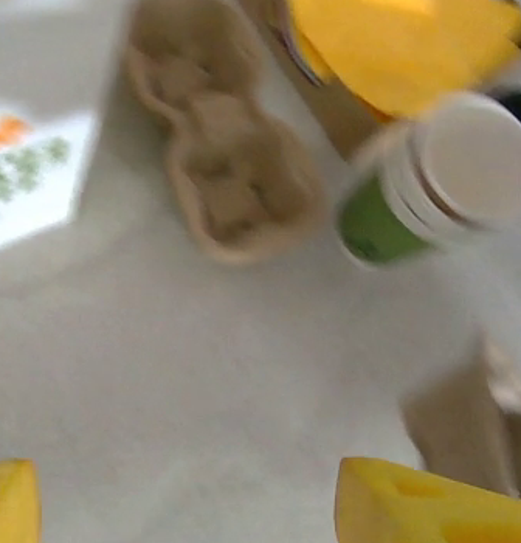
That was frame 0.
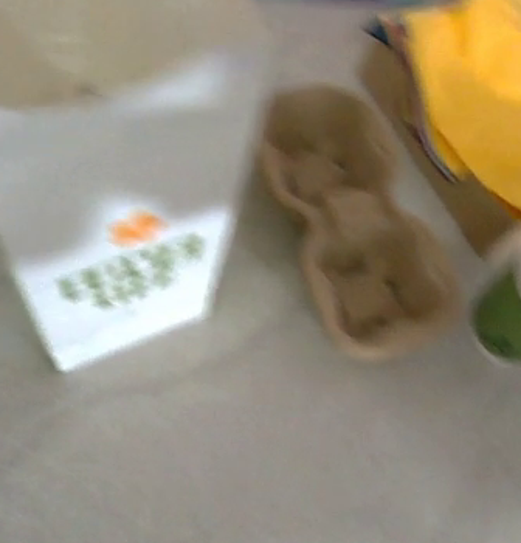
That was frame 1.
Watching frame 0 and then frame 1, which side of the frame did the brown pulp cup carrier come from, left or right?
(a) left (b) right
(a)
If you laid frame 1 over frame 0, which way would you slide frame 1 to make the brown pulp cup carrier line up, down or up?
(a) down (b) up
(b)
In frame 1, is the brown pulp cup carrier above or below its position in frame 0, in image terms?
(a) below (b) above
(a)
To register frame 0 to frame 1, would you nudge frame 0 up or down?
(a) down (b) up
(a)
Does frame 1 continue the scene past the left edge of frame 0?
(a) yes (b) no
(a)
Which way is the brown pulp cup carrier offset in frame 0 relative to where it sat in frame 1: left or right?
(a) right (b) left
(b)
